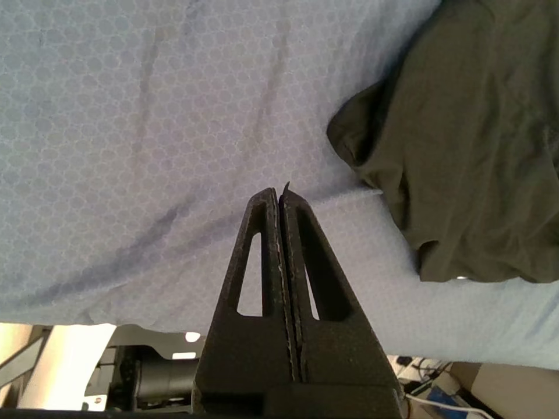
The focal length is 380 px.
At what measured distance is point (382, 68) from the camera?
0.266 metres

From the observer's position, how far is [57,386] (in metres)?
0.549

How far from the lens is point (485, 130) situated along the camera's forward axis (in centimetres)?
30.2

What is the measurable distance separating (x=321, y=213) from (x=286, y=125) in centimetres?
6.9

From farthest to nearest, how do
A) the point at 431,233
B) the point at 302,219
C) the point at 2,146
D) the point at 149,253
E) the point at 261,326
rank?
the point at 431,233
the point at 149,253
the point at 2,146
the point at 302,219
the point at 261,326

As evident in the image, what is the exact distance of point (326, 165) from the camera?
26.2 centimetres

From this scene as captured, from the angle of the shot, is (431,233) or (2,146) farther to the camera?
(431,233)

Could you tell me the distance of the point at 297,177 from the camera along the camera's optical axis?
0.254 metres

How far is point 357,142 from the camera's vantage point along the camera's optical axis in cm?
24.8

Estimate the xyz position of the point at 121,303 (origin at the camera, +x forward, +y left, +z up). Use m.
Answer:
(0.247, 0.106, -0.063)

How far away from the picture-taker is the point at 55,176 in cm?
18.5

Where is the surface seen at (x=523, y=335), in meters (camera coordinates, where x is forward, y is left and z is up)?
(0.492, -0.299, -0.155)

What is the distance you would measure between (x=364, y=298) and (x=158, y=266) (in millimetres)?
189

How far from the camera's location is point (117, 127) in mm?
191

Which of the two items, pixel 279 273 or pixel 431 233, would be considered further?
pixel 431 233

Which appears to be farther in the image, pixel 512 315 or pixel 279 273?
pixel 512 315

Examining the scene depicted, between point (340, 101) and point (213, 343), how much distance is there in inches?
8.40

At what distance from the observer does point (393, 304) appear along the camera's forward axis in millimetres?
356

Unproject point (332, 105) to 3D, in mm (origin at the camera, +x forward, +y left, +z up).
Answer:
(254, -34, 68)

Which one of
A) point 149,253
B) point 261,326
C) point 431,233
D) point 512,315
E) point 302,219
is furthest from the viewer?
point 512,315

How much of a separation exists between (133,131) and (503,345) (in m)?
0.507

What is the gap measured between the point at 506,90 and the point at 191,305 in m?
0.290

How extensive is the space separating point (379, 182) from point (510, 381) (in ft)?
4.307
